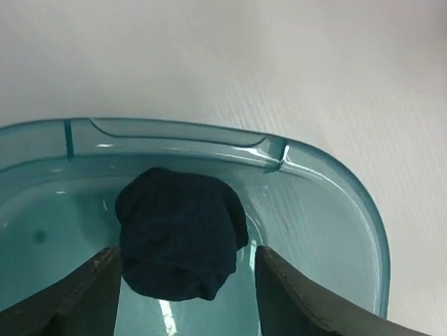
How wide is the balled navy sock seen at (x=180, y=231), for grasping purposes? In mm, please. Number only. Answer: 80
Give me the range from the camera to the tub seen at (x=332, y=180). In mm, please. Number only. Answer: 204
Tell me how far into the scene the balled navy sock seen at (x=180, y=231) sits, measured from the camera. In mm, please. Number only. Answer: 225
